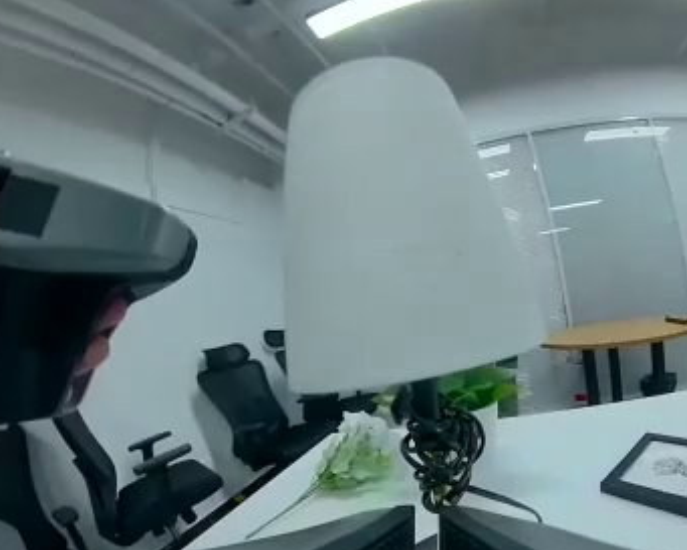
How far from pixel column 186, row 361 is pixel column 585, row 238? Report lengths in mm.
About 2875 mm, straight-line.
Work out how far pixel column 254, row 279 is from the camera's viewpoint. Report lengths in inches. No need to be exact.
Pixel column 254, row 279 sits about 104 in away.
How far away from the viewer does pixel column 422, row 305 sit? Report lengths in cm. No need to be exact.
I'd estimate 12 cm.
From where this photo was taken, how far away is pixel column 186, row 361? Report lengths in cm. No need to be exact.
Close to 192 cm.
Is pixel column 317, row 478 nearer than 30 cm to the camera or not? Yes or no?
no
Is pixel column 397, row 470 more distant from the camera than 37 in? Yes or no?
no
